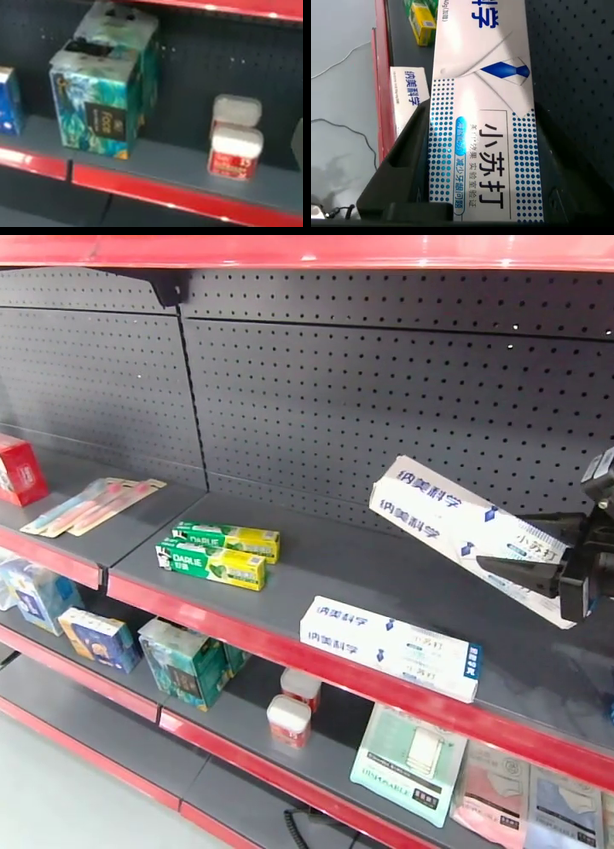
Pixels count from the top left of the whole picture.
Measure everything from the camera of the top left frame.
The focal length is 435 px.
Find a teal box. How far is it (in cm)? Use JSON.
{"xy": [101, 77], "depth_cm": 68.7}
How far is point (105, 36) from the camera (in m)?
0.750
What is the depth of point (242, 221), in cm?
74.6
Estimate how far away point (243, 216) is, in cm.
74.3
